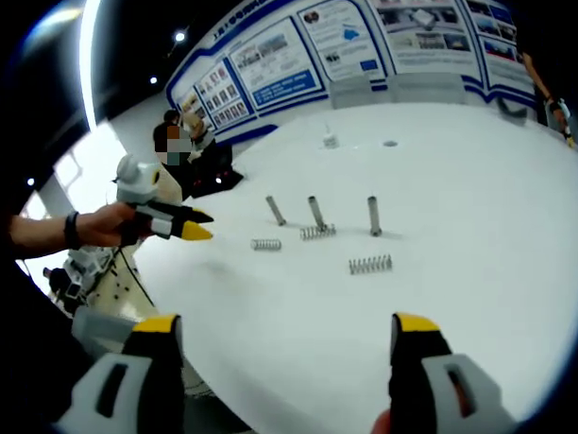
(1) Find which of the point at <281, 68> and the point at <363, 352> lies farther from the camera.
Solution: The point at <281, 68>.
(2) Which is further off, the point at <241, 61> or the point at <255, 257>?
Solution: The point at <241, 61>.
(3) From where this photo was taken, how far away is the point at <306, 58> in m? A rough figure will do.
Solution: 1.7 m.
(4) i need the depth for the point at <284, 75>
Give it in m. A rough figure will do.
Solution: 2.0 m.
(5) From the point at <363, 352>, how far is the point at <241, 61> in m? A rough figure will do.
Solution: 3.1 m.
